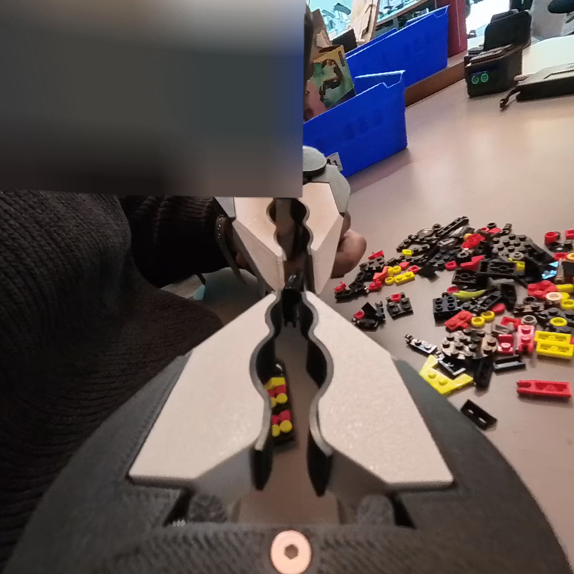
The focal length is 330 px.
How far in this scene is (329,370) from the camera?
89 millimetres

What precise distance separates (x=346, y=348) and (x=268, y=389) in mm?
158

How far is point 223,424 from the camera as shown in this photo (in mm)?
72

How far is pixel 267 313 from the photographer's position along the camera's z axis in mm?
115

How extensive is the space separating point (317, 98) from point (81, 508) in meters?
0.670

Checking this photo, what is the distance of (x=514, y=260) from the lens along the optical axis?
0.250 metres

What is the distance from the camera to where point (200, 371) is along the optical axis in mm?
88

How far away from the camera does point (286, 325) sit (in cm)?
31.2

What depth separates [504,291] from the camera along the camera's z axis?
0.752ft

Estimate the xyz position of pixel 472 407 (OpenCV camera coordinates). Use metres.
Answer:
(0.102, 0.067, 0.175)

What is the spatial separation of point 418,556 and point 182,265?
0.380m

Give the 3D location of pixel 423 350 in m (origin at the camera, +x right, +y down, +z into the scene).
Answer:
(0.093, 0.044, 0.219)

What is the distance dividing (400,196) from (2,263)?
0.404 meters

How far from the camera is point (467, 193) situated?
0.371 metres

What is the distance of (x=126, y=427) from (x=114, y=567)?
30 millimetres

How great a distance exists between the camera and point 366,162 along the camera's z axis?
1.859 feet

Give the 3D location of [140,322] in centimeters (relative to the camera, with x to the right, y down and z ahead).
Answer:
(-12.0, 3.1, 27.3)
